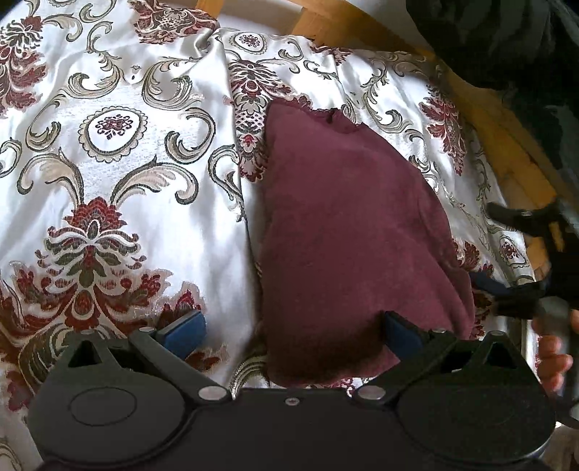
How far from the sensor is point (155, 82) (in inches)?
9.04

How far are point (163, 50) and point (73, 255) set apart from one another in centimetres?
29.9

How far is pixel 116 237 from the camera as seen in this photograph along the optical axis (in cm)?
15.8

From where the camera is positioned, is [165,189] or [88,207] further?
[165,189]

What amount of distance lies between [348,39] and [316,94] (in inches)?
10.79

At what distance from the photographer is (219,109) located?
0.789ft

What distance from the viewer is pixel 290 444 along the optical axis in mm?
43

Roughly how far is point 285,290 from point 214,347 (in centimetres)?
5.5

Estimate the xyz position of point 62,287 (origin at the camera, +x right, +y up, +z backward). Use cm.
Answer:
(-14.4, -2.4, -12.2)

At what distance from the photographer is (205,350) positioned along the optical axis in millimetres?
145

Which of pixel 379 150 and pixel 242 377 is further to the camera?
pixel 379 150

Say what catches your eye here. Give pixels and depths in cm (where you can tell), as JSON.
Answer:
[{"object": "floral satin bedspread", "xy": [109, 174], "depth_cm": 17.2}, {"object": "glossy white bedcover", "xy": [138, 203], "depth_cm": 17.6}, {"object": "dark maroon knitted garment", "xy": [347, 232]}]

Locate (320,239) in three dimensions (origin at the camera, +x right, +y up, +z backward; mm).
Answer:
(18, 6, -172)

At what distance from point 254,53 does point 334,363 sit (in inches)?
16.41

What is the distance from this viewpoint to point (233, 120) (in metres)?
0.241

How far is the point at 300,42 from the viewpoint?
15.17 inches

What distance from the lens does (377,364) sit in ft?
0.469

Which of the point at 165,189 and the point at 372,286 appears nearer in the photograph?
the point at 372,286
